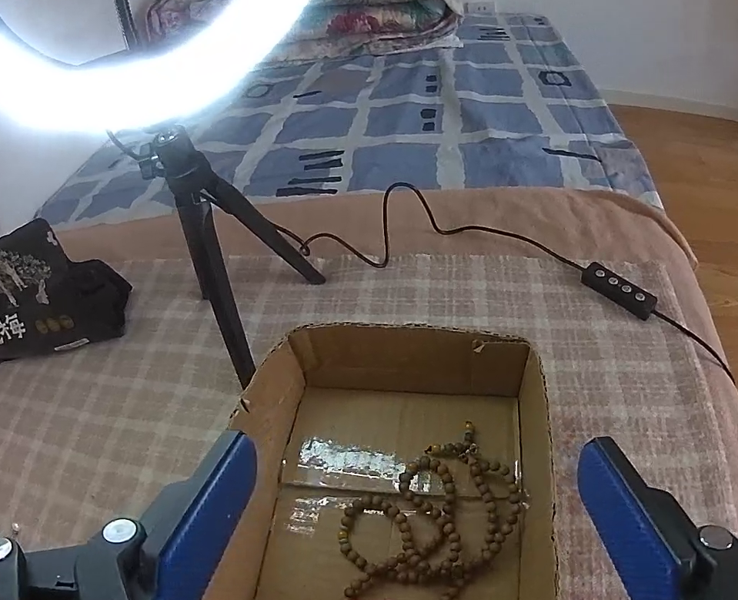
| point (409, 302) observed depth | 39.7cm |
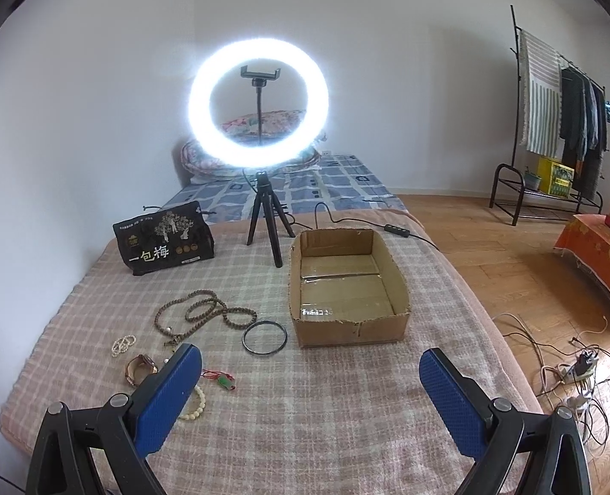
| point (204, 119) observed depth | 42.9cm |
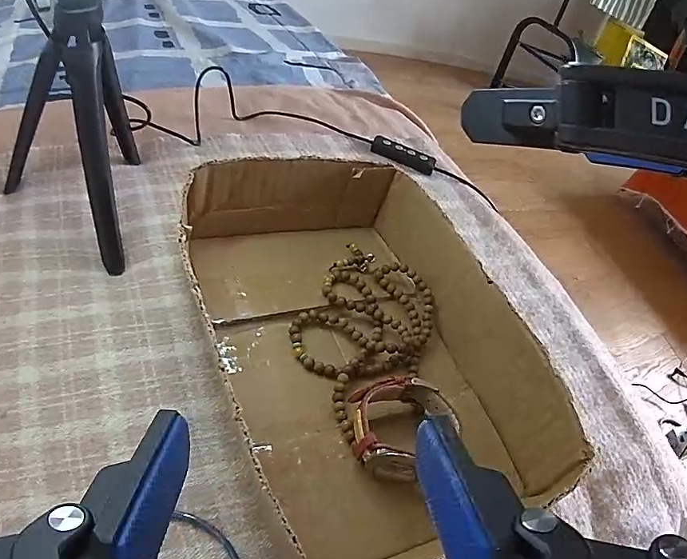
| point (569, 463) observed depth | 23.9cm |
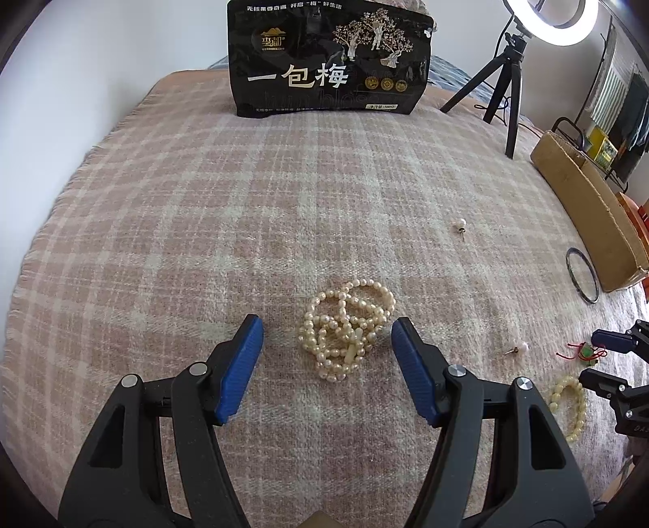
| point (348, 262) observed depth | 14.5cm |
